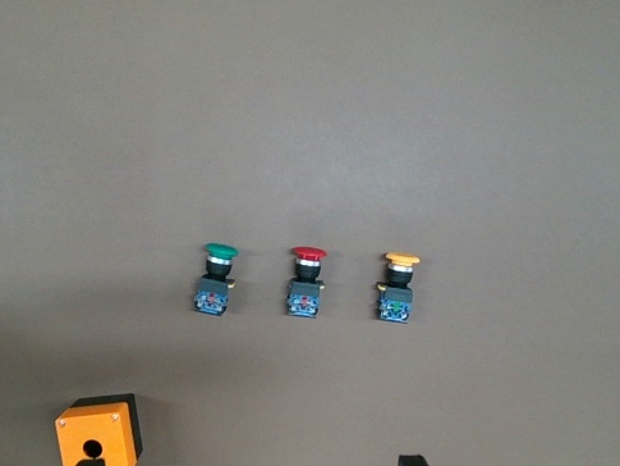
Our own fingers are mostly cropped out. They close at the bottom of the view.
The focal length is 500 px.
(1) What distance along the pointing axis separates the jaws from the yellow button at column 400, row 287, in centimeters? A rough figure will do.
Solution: 42 centimeters more.
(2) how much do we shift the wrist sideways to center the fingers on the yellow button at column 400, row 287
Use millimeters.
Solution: Should be 150 millimeters to the right.
